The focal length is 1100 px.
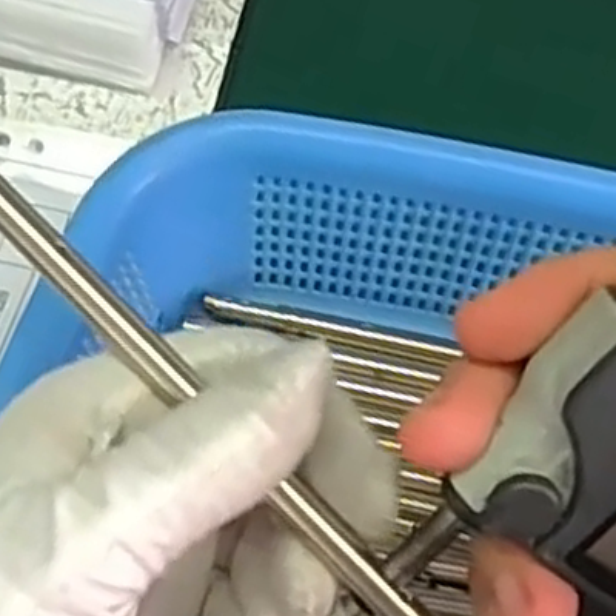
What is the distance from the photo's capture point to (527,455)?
7.42 inches

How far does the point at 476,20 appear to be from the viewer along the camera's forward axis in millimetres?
557

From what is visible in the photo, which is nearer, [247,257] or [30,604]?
[30,604]

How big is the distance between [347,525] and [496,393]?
0.129 feet

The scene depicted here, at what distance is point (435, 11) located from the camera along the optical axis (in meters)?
0.56

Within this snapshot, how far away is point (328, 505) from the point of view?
0.21m

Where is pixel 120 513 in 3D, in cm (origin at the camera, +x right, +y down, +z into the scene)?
(-3.1, 3.4, 18.3)

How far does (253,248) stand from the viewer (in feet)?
1.12

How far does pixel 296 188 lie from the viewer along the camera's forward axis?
1.053 feet

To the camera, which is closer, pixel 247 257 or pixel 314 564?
pixel 314 564

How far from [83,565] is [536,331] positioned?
3.38 inches

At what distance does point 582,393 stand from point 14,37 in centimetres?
27.9

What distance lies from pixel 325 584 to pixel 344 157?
0.14 meters

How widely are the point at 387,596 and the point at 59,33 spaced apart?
25.1 centimetres

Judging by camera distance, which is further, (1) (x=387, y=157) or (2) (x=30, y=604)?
(1) (x=387, y=157)

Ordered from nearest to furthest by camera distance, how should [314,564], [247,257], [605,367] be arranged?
[605,367], [314,564], [247,257]

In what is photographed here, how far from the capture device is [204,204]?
31.6 cm

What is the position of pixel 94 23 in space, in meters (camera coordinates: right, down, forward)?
(-0.074, -0.098, 0.376)

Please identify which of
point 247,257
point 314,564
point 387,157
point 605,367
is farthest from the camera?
point 247,257

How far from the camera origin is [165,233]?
0.31 m

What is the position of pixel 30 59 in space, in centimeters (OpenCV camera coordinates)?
(-10.0, -8.9, 38.9)

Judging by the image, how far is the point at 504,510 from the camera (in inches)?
7.25
